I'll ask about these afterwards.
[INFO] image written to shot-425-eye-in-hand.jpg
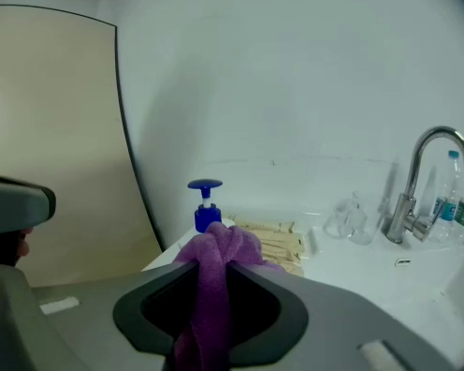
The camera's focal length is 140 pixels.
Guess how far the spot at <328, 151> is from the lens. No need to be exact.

30 cm

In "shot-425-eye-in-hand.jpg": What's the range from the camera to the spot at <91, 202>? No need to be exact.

34 cm

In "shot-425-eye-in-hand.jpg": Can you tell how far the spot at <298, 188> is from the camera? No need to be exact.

34 cm

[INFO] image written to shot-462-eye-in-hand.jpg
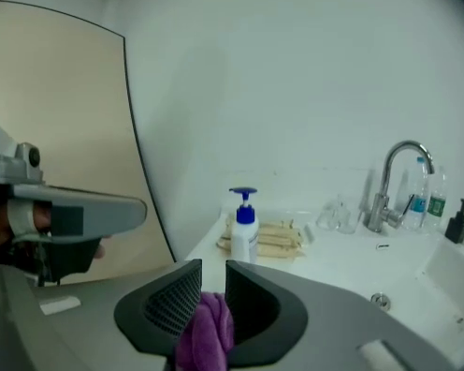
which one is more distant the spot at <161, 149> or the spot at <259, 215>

the spot at <161, 149>

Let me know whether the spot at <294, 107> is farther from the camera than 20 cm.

yes

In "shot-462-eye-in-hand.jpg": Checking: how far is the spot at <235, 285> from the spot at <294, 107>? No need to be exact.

47 cm

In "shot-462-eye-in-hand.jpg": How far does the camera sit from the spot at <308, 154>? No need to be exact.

40 cm

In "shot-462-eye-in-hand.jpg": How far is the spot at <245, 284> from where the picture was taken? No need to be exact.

7 cm

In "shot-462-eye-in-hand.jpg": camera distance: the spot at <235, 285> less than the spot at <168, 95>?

yes

